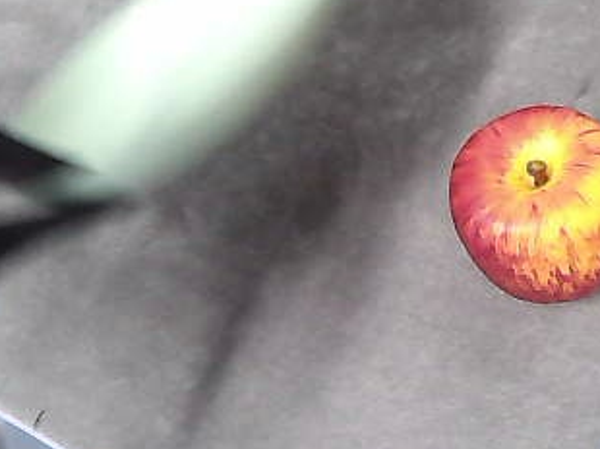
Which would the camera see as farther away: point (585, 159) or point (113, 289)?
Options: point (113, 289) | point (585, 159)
point (113, 289)
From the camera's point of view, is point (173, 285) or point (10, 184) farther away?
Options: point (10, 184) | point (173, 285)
point (173, 285)
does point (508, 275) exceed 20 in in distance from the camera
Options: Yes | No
No
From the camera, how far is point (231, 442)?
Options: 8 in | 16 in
16 in
